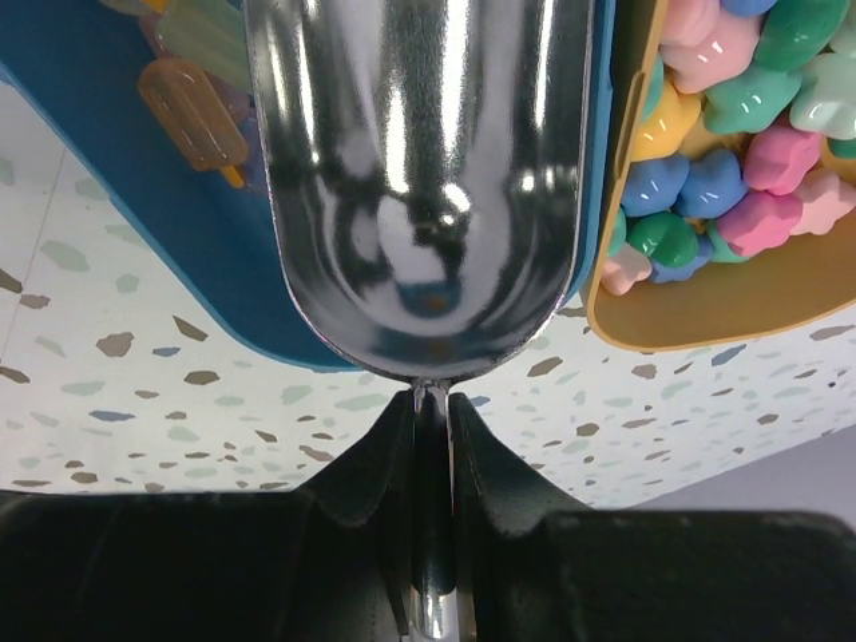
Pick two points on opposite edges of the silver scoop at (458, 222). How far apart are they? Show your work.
Real span ≈ 6.6 cm
Edges: (276, 222), (578, 222)
Apparent span = 578 - 276 = 302 px
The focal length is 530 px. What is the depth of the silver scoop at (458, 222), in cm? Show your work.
Distance from the camera = focal length · real span / apparent span = 530 · 6.6 / 302 = 11.6 cm
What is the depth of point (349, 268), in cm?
11.8
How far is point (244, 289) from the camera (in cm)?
15.1
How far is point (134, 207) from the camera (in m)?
0.111
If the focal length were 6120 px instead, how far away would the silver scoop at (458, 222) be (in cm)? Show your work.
Distance from the camera = focal length · real span / apparent span = 6120 · 6.6 / 302 = 133.7 cm
